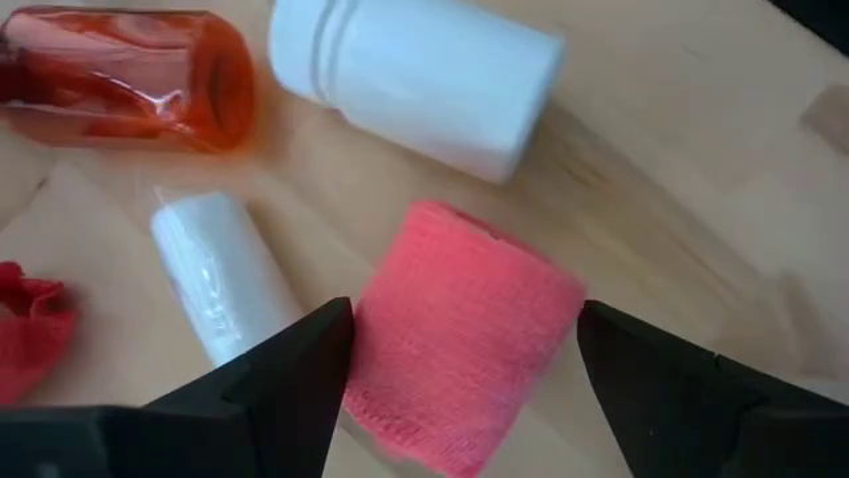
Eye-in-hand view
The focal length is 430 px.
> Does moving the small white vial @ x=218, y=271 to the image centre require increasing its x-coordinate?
Yes.
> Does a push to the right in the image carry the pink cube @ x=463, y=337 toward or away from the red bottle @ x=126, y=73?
Away from.
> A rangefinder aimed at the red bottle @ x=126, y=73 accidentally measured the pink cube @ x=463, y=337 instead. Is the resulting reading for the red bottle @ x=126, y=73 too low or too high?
Too low.
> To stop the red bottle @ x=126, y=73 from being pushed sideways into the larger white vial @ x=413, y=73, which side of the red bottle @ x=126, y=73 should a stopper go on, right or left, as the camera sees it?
Right.
